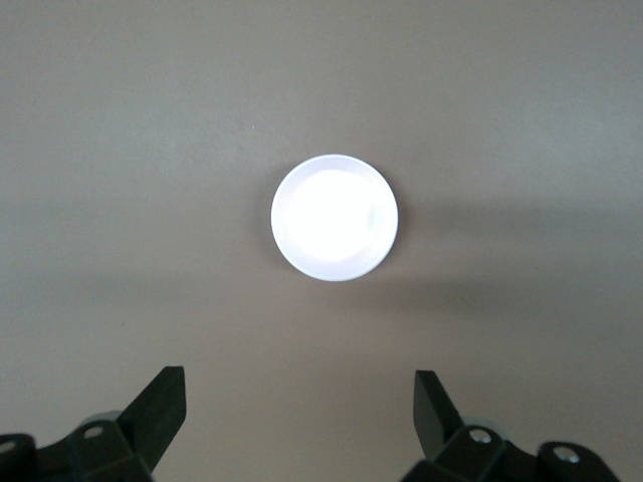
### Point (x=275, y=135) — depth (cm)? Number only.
40.2

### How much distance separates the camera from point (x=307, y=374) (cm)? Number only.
44.2

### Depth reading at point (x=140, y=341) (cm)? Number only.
44.5

